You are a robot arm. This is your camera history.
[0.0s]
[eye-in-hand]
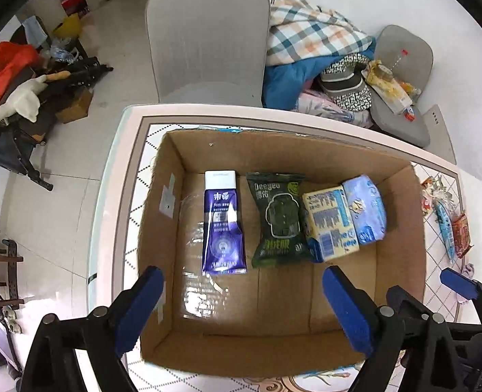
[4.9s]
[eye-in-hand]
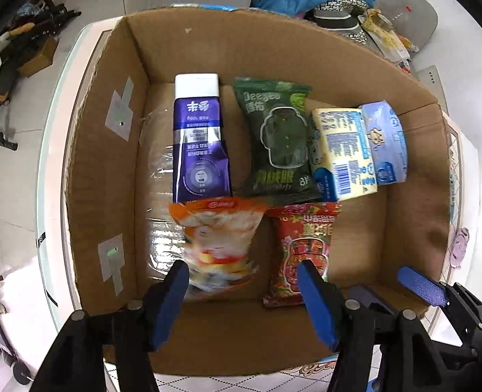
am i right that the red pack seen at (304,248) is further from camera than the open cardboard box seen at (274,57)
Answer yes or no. yes
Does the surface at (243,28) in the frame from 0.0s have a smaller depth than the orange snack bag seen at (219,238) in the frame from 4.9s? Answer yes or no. no
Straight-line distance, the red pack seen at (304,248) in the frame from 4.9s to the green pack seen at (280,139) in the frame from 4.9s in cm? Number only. 10.8
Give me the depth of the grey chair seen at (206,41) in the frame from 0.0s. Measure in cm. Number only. 53.5
